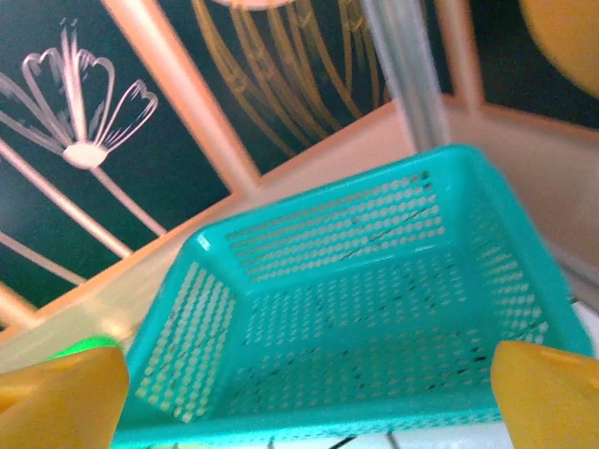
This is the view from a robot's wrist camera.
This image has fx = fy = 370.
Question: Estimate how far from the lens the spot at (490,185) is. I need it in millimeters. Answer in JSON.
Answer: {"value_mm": 301}

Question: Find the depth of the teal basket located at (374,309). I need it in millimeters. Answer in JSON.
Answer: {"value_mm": 388}

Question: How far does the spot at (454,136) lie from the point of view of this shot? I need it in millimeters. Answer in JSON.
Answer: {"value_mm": 478}

